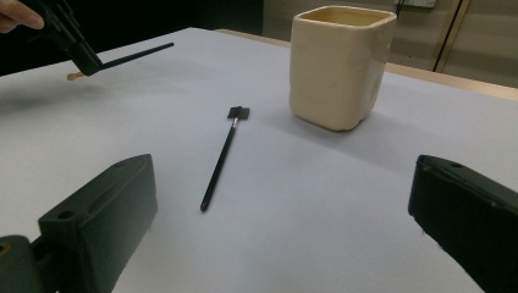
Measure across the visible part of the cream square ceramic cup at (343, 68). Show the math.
Actual size: about 9.7 cm
Endpoints: (289, 61), (382, 74)
Size in the image = sqrt((382 - 289)^2 + (74 - 61)^2) = 94 px
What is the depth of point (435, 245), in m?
0.18
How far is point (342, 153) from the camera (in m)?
0.26
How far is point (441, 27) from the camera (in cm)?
120.2
